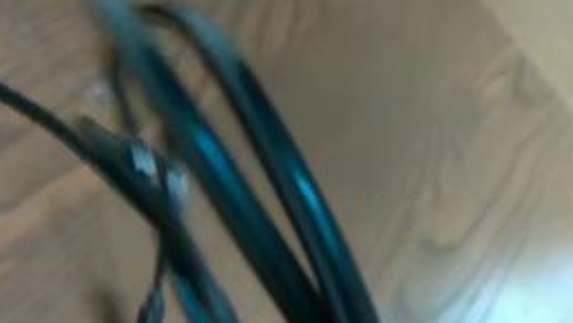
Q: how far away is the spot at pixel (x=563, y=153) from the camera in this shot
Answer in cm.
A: about 79.7 cm
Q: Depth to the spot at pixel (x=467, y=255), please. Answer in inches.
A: about 23.0 in
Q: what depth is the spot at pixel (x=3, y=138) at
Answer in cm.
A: about 38.4 cm
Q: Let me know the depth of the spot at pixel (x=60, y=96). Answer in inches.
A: about 16.4 in
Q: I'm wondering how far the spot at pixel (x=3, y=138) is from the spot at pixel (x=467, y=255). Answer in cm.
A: about 36.3 cm
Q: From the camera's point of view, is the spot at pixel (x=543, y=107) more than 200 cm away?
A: no
